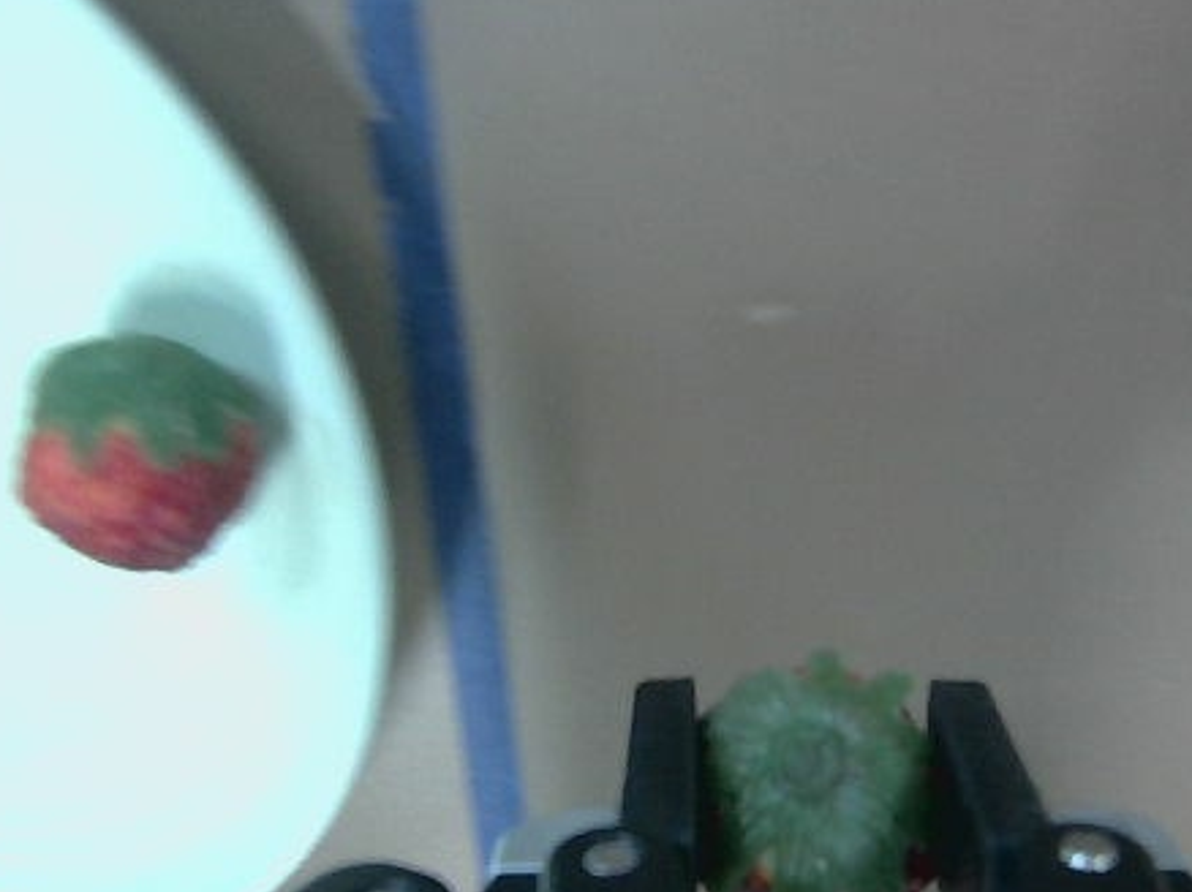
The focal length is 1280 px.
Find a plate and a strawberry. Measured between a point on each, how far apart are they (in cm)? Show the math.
Plate: at (88, 760), depth ≈ 21.8 cm
Strawberry: at (142, 450), depth ≈ 16.7 cm
Gap in the image plane ≈ 6.2 cm
Depth gap = 21.8 - 16.7 = 5.1 cm
Straight-line distance = sqrt(gap in the image plane^2 + depth gap^2) = sqrt(6.2^2 + 5.1^2) = 8.0 cm
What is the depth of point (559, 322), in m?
0.18
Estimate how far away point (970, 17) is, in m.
0.16
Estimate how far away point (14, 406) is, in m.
0.19
